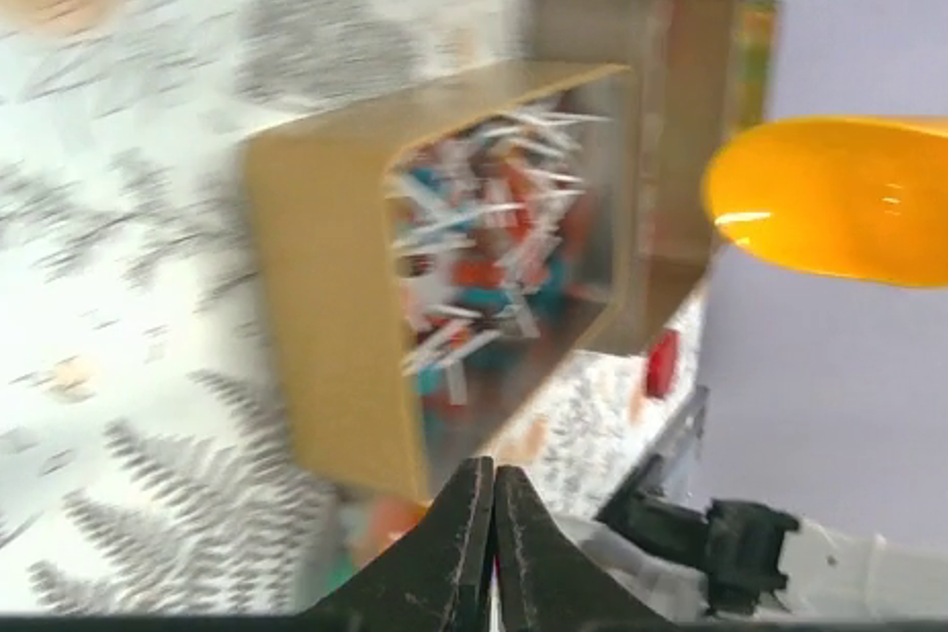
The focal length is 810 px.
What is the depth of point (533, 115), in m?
0.338
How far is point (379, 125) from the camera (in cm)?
22.4
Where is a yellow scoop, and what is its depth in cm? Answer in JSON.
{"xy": [891, 201], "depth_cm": 26.8}
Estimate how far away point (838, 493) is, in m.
0.906
